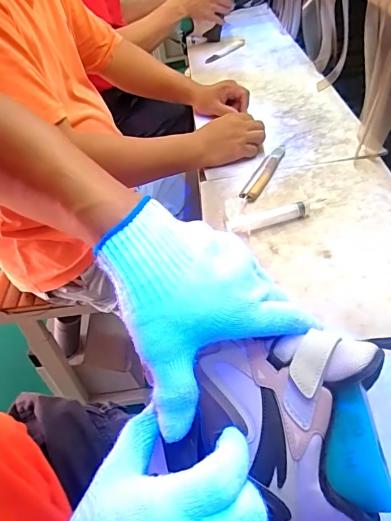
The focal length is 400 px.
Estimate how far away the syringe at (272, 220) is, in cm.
56.8
